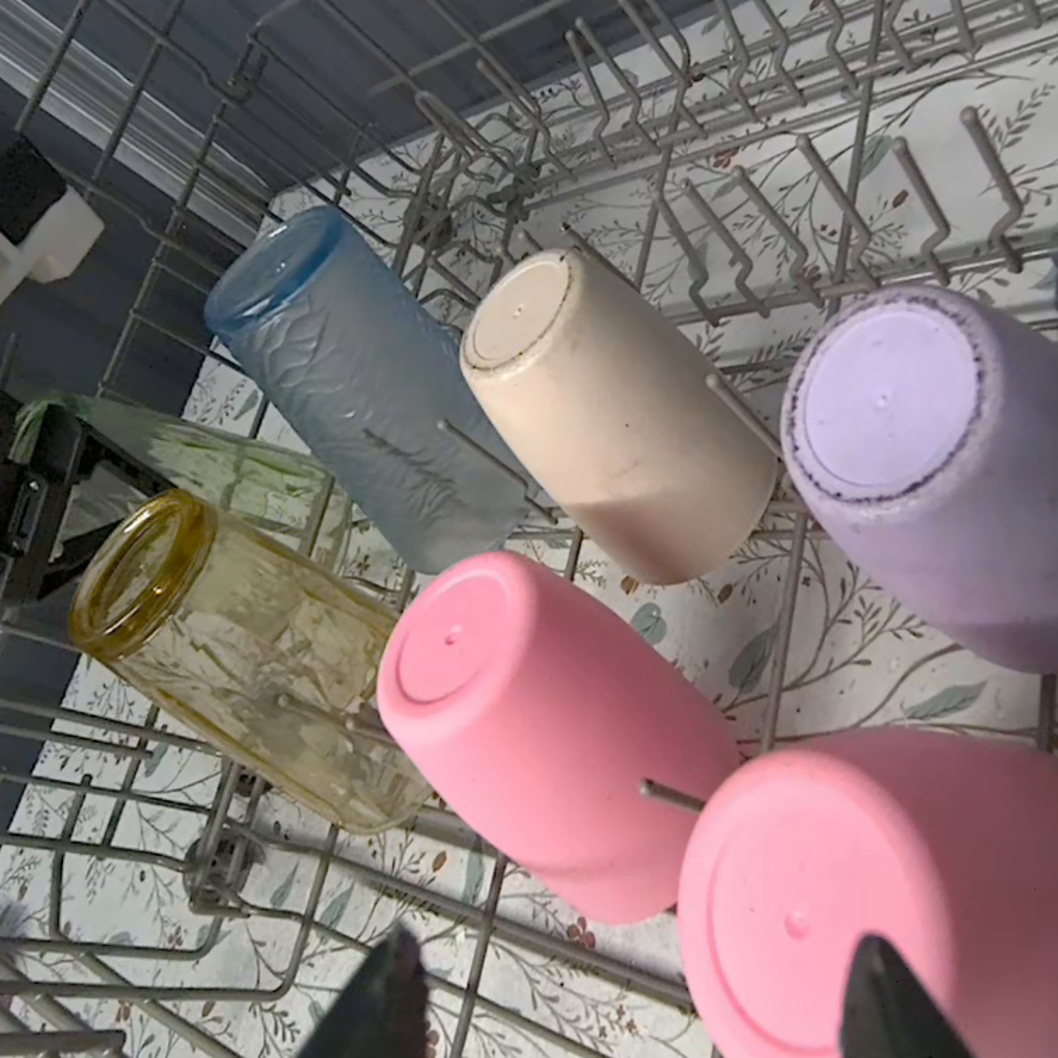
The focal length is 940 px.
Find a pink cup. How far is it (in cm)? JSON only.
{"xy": [536, 709], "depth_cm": 24.8}
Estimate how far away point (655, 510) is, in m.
0.316
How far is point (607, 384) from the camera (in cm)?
29.0
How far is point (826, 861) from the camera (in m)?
0.173
